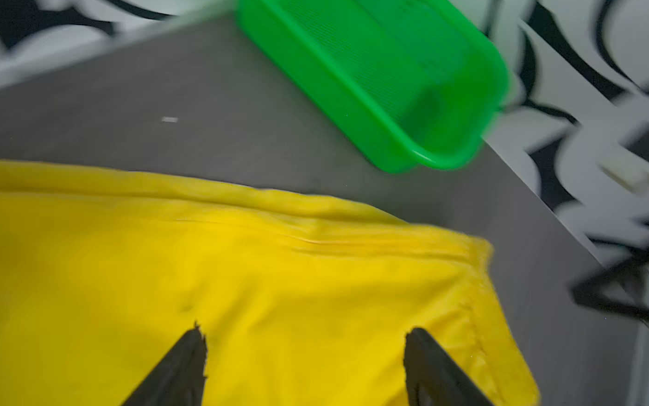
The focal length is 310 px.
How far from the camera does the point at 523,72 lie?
49.6 cm

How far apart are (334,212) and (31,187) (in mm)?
292

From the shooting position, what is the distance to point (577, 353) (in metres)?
0.440

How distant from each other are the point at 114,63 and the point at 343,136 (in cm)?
28.9

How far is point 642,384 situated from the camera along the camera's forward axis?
0.463 metres

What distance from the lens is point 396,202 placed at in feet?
1.355

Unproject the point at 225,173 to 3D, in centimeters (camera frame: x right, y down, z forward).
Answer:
(-11.1, -3.2, 33.9)

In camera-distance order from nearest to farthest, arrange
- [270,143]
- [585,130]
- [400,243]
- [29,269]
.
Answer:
[29,269], [400,243], [270,143], [585,130]

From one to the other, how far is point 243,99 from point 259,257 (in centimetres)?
18.8

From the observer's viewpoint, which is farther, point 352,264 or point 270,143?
point 270,143

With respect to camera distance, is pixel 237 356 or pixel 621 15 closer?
pixel 237 356

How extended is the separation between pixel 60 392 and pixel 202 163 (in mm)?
209

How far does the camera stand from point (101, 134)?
0.299 meters

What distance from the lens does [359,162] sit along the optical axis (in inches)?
16.18

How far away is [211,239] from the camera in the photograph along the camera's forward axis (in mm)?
298

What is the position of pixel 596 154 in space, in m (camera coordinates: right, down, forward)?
(0.413, -0.072, 0.502)

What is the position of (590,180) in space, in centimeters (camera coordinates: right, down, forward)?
(42.2, -3.6, 52.7)

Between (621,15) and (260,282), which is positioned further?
(621,15)

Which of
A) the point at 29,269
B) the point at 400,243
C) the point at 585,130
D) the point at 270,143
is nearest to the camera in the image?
the point at 29,269

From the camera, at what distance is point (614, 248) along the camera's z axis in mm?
564

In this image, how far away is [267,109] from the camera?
0.385m

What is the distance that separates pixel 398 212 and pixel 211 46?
0.318 m

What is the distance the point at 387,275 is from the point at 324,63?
0.216 metres
